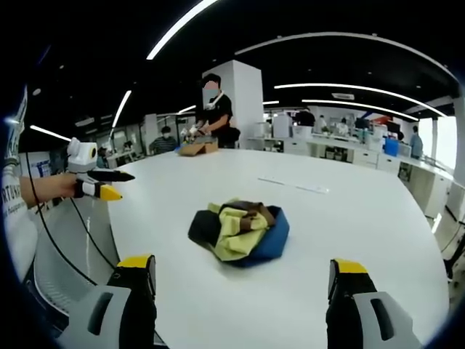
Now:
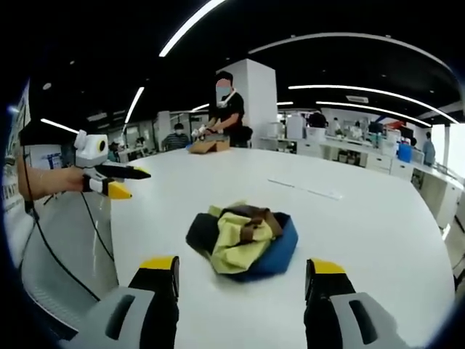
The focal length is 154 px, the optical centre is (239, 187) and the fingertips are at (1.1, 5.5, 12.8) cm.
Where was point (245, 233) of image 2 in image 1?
[243, 223]
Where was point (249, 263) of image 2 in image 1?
[249, 249]
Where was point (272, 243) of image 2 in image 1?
[267, 232]
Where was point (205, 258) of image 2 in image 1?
[207, 249]
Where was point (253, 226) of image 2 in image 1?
[250, 217]
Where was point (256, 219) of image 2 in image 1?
[252, 211]
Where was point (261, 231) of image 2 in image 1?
[257, 221]
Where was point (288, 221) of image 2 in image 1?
[280, 212]
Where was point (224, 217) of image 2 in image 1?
[224, 211]
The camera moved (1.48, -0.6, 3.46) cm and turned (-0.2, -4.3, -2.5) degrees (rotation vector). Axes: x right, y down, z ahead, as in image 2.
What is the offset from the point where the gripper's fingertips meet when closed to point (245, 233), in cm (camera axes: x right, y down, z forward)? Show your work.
Same point in image 1: (243, 223)
Lens distortion: small
With the camera's turn undone = (243, 223) rotated by (0.2, 4.3, 2.5) degrees = (253, 223)
Shift in y = 223 - 233 = -10 px
Pixels from centre = 223 - 187 = 36 px
Depth = (focal length * move down - pixels from centre * move ahead) / shift = (154 * (-0.6) - 36 * 3.46) / (-10) = (-92.4 - 124.56) / (-10) = -216.96 / (-10) = 21.7 cm
Right of the camera = (x - centre x) * depth / focal length = (245 - 239) * 21.7 / 154 = 0.8 cm
Down from the camera = (y - centre y) * depth / focal length = (233 - 187) * 21.7 / 154 = 6.5 cm
Offset = (right, down, depth) - fingertips = (0.8, 6.5, 21.7) - (1.1, 5.5, 12.8) = (-0.3, 1.0, 8.9) cm
Is that point where the fingertips would close? no
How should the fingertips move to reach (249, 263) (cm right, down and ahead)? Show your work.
Same point in image 1: (249, 249)
Lens distortion: too large to triangulate
Depth by eye ≈ 19.3 cm
Right of the camera ≈ 1.3 cm
Down from the camera ≈ 10.4 cm
Offset = (right, down, depth) - fingertips = (1.3, 10.4, 19.3) - (1.1, 5.5, 12.8) = (0.2, 4.9, 6.5) cm
Is that point where the fingertips would close? no
